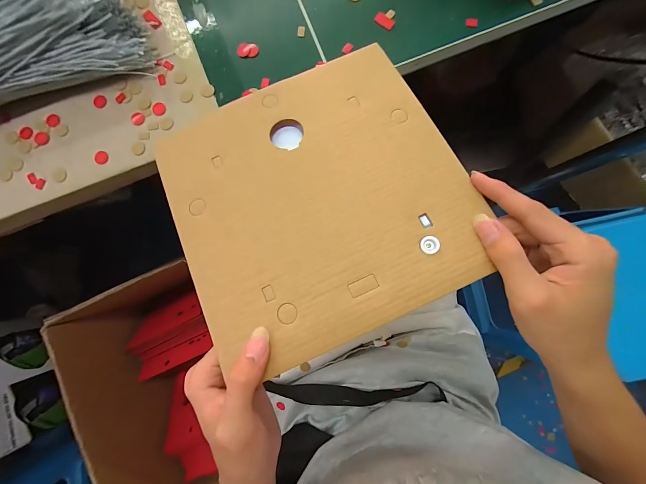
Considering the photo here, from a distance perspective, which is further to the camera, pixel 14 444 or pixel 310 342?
pixel 14 444

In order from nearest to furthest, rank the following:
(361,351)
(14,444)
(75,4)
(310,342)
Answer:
(310,342) < (75,4) < (361,351) < (14,444)

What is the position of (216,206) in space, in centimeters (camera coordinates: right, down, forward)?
(-8.2, -2.7, 21.6)

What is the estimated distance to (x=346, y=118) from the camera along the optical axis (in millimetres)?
231

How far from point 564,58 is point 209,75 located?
0.914 metres

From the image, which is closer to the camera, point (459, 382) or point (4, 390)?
point (459, 382)

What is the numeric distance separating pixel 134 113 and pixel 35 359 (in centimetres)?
71.0

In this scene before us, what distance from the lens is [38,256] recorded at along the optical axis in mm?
876

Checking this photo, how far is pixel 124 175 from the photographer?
28.4 cm

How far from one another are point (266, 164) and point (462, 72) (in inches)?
34.58

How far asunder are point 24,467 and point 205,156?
3.898 ft

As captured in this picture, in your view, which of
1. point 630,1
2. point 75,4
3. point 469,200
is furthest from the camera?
point 630,1

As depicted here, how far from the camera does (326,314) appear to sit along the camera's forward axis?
18.9 centimetres

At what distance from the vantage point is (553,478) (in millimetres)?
217

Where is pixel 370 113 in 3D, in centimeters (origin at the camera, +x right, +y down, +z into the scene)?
(3.9, -10.6, 23.1)

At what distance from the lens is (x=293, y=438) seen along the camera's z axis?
37.1cm

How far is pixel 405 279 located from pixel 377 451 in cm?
23.6

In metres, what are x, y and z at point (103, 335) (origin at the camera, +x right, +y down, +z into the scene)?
(-0.511, 0.217, 0.652)

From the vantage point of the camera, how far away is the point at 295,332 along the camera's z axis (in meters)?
0.188

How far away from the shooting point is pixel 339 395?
0.353 metres

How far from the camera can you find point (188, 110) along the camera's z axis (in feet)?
0.935

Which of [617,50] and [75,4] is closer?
[75,4]

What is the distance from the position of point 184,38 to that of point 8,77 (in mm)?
162
